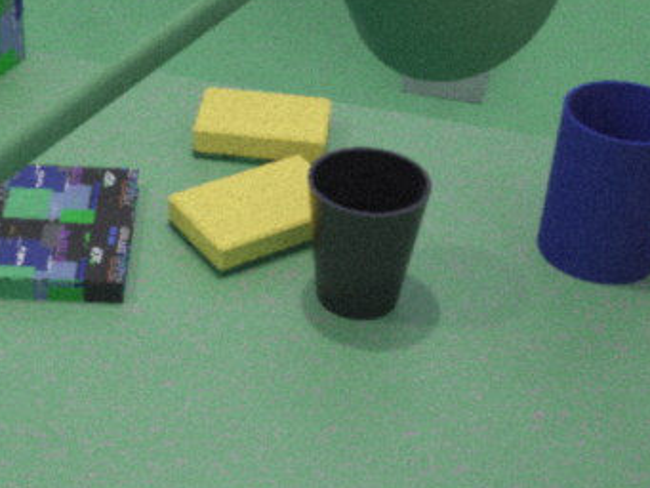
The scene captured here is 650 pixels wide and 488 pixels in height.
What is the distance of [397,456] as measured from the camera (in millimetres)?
816

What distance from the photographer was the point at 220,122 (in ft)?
3.418

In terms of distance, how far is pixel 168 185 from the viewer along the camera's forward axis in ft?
3.341

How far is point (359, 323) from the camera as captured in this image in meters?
0.909

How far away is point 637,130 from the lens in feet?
3.204

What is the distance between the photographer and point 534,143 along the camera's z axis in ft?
3.615

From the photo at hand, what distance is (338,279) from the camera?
2.922 feet

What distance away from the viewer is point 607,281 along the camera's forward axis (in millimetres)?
961

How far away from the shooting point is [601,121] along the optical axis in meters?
0.977
